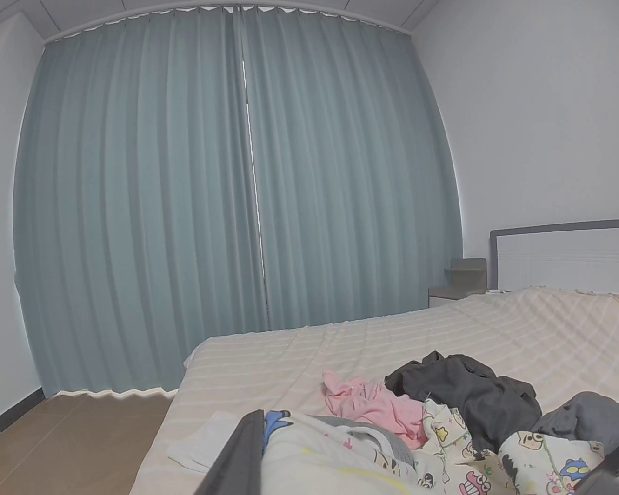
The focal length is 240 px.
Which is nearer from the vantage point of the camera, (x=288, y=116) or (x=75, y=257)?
(x=75, y=257)

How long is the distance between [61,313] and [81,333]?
19.3 cm

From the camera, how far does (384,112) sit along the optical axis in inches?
70.70

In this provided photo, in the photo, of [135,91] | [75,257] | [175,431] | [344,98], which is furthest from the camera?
[344,98]

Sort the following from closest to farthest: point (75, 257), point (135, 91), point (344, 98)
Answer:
1. point (75, 257)
2. point (135, 91)
3. point (344, 98)

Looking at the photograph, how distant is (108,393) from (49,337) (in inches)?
22.23

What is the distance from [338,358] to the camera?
0.74 meters

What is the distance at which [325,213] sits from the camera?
1570mm

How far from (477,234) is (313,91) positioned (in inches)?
63.64

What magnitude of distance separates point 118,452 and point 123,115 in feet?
6.27

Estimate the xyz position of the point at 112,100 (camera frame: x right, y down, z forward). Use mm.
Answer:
(-1230, -1054, 1169)

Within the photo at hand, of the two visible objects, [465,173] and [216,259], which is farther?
[465,173]

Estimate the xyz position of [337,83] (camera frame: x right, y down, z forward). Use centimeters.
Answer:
(24.7, -122.9, 168.9)

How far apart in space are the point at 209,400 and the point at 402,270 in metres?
1.57

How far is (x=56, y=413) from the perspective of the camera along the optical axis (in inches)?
27.94

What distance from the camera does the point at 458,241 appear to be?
1934mm

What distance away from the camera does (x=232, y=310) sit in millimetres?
1328

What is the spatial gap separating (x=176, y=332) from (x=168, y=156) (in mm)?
1075

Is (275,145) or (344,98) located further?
(344,98)

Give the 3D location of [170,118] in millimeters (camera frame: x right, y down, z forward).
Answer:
(-826, -849, 1293)

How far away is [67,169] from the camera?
1048 millimetres

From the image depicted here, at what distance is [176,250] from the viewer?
49.72 inches

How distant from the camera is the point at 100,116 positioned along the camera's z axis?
114.1 centimetres
